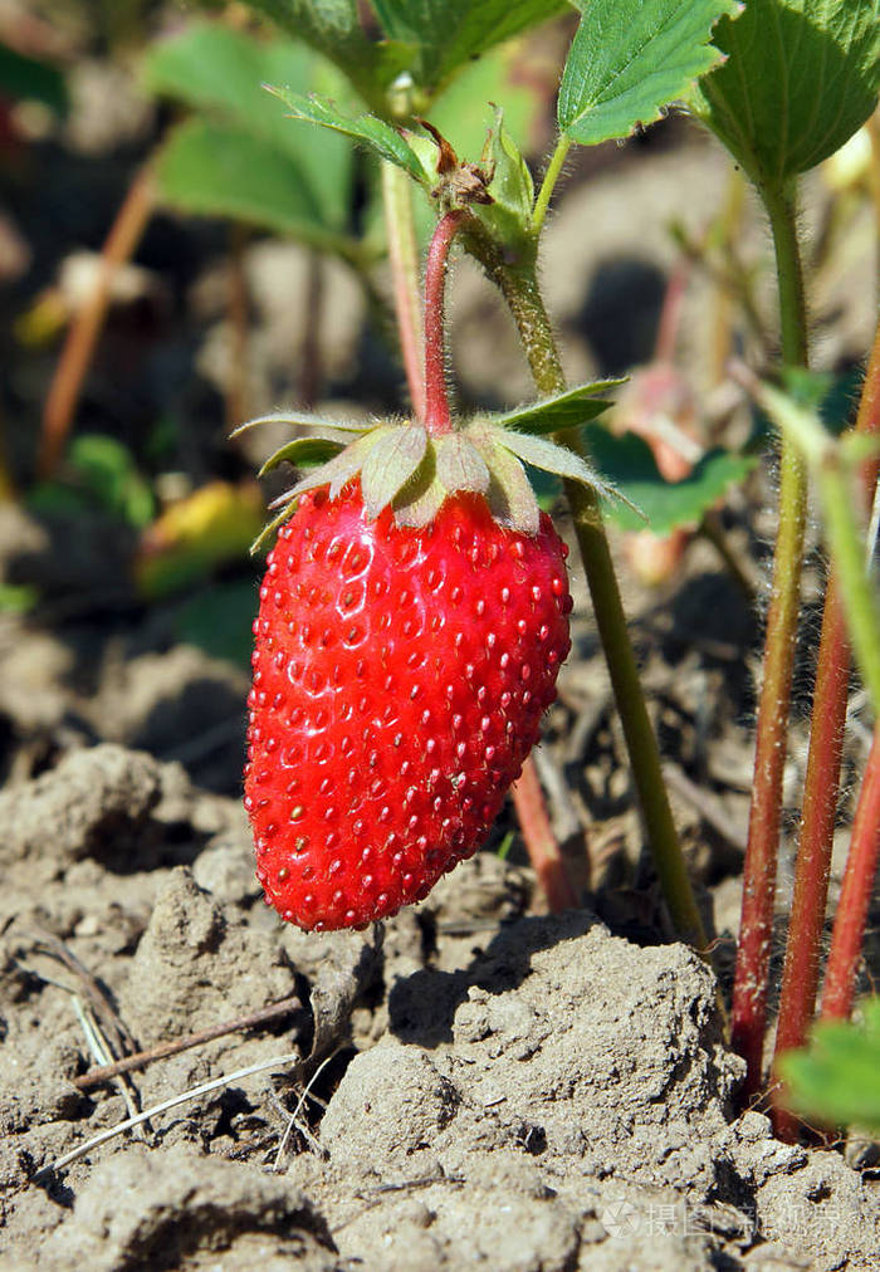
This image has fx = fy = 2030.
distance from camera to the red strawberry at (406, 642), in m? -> 0.195 metres
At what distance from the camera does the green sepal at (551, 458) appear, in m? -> 0.196 metres
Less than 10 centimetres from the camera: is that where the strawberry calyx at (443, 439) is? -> No
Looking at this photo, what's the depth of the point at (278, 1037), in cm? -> 22.0 centimetres
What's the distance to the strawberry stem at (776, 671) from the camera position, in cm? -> 21.2 centimetres
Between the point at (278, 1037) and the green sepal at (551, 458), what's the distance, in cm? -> 7.1 centimetres
